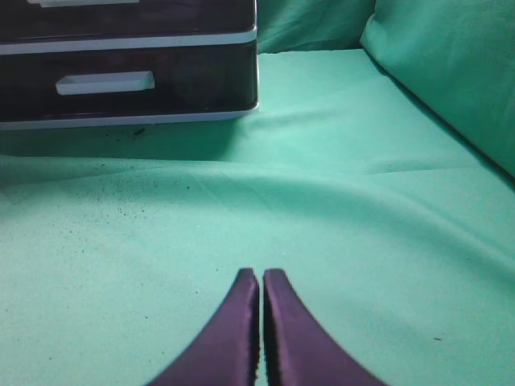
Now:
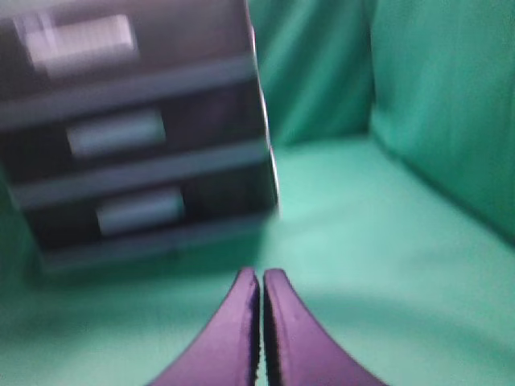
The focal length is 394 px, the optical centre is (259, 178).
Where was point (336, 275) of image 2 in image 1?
[308, 166]
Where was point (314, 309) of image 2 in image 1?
[281, 195]
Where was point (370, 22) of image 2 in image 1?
out of view
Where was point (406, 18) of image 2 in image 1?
out of view
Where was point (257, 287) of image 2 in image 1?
on the gripper
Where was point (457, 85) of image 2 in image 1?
out of view
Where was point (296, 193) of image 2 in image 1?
[276, 80]
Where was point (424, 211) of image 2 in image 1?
[406, 115]
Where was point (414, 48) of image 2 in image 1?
out of view
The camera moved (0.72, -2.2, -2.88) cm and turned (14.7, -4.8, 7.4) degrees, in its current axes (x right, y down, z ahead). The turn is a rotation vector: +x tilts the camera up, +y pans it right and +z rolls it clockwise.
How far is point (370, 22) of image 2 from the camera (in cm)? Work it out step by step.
Match in image 1: out of view, so can't triangulate
Depth by eye ≈ 63.4 cm
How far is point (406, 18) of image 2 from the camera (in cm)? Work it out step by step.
Match in image 1: out of view, so can't triangulate
Depth by eye ≈ 51.7 cm
